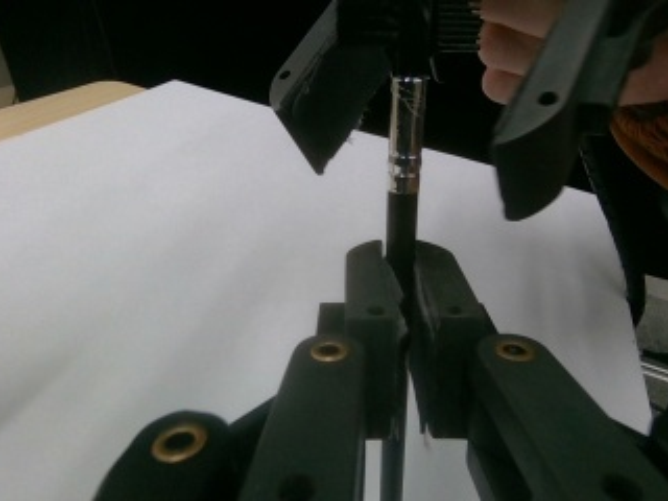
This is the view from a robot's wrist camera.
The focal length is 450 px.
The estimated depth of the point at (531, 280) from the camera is 0.316 m.
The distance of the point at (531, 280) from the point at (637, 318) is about 0.076 m.
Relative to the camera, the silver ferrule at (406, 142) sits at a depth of 0.089 m.
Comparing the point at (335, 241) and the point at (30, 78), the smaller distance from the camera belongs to the point at (335, 241).
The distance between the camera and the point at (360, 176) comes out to 0.409 m.
